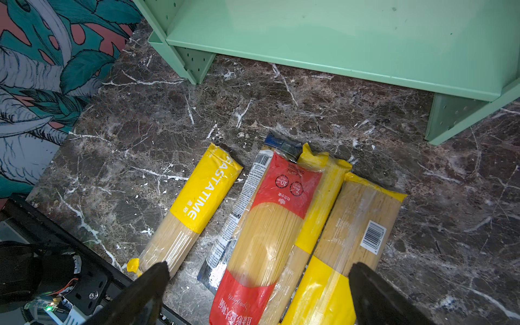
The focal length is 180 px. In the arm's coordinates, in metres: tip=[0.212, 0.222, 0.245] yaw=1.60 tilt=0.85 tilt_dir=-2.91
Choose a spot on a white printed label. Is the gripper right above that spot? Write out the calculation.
White printed label: pixel (374, 233)
Spot straight below the gripper: (285, 252)
Gap right in the picture ≈ 0.129 m
Gap up in the picture ≈ 0.022 m
Picture right, in the arm's axes = (cos(yaw), sin(yaw)) = (cos(1.60), sin(1.60)) = (-0.029, 1.000)
Picture up, in the arm's axes = (-sin(yaw), cos(yaw)) = (-1.000, -0.029)
Move = gap right · picture right + gap up · picture up = 0.129 · (-0.029, 1.000) + 0.022 · (-1.000, -0.029) = (-0.026, 0.128) m
New position = tip + move = (0.212, 0.222) + (-0.026, 0.128) = (0.186, 0.350) m
Length of the move = √((-0.026)² + 0.128²) = 0.131 m
Lined up (within 0.02 m)? 0.131 ≥ 0.02, so no
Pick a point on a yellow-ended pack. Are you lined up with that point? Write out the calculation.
Yellow-ended pack: pixel (217, 171)
Spot straight below the gripper: (285, 252)
Gap right in the picture ≈ -0.122 m
Gap up in the picture ≈ 0.133 m
Picture right, in the arm's axes = (cos(yaw), sin(yaw)) = (cos(1.60), sin(1.60)) = (-0.029, 1.000)
Picture up, in the arm's axes = (-sin(yaw), cos(yaw)) = (-1.000, -0.029)
Move = gap right · picture right + gap up · picture up = -0.122 · (-0.029, 1.000) + 0.133 · (-1.000, -0.029) = (-0.129, -0.126) m
New position = tip + move = (0.212, 0.222) + (-0.129, -0.126) = (0.083, 0.096) m
Length of the move = √((-0.129)² + (-0.126)²) = 0.180 m
Lined up (within 0.02 m)? 0.180 ≥ 0.02, so no
